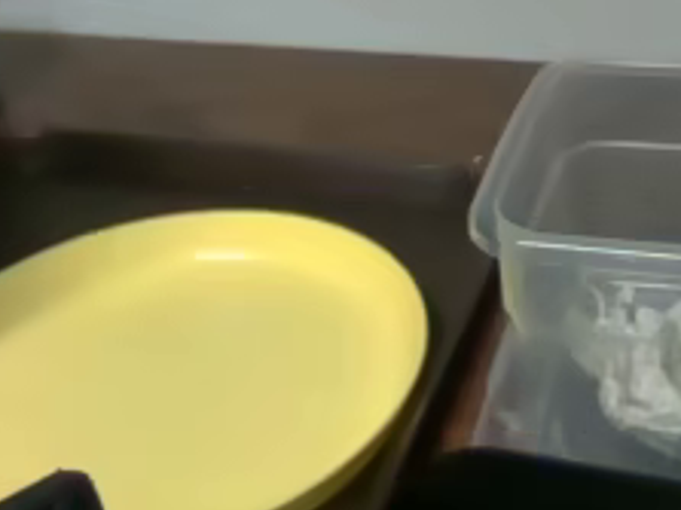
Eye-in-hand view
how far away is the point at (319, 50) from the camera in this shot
25.8 in.
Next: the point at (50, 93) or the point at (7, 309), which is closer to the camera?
The point at (7, 309).
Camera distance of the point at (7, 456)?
14.3 in.
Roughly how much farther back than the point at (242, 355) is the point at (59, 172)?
6.0 in.
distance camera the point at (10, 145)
22.0 in.
